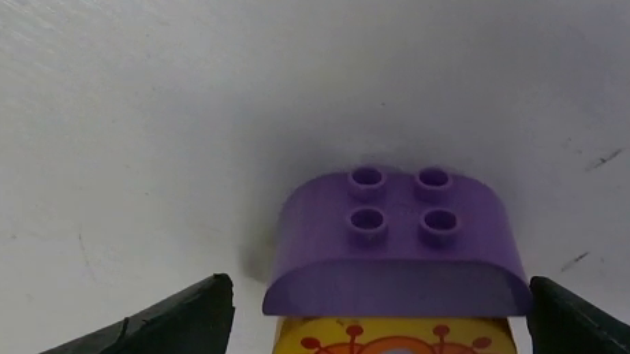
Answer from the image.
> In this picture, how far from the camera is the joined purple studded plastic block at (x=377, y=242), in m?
0.118 metres
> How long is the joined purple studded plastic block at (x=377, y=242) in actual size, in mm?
56 millimetres
